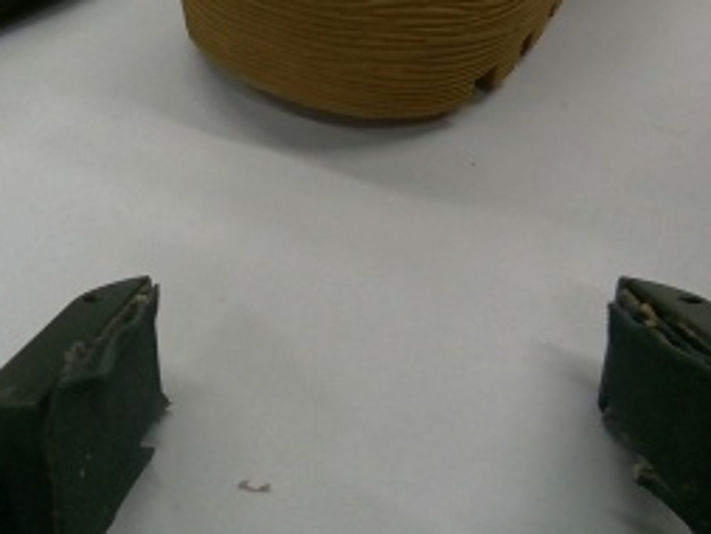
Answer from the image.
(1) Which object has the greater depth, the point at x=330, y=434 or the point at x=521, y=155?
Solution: The point at x=521, y=155
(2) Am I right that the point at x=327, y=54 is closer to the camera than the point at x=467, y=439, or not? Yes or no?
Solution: No
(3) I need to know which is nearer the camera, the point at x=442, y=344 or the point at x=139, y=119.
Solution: The point at x=442, y=344
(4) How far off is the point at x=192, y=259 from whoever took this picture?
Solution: 12.0 cm
